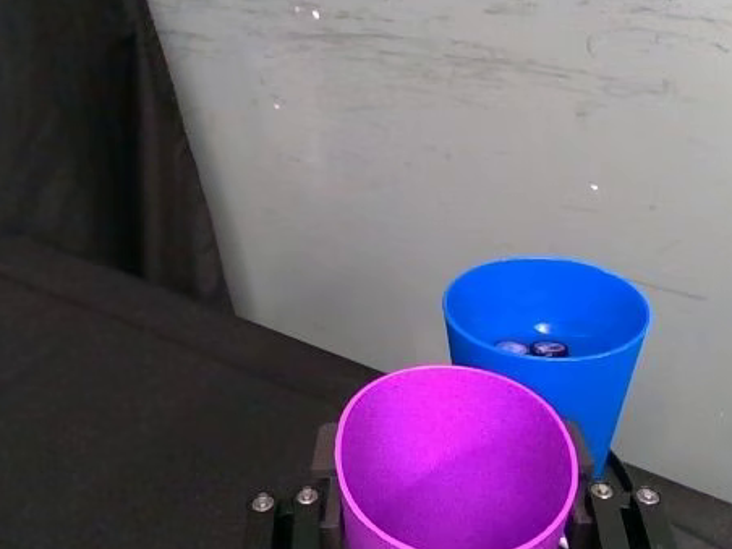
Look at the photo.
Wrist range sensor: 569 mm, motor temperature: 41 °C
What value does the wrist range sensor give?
569 mm
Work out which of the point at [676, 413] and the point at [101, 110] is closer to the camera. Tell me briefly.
The point at [676, 413] is closer to the camera.
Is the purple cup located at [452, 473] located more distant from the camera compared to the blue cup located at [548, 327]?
Nope
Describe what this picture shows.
A gripper holds a purple cup in front of a blue cup with a couple of small dark items inside, with a scuffed grey surface and black fabric around them.
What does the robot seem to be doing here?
Handling a purple cup near a blue one
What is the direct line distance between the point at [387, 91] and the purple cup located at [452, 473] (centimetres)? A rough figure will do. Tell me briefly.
They're about 56 cm apart.
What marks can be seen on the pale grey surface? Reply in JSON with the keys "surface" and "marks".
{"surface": "pale grey", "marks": "dark scuffs and scratches, with a few small white specks"}
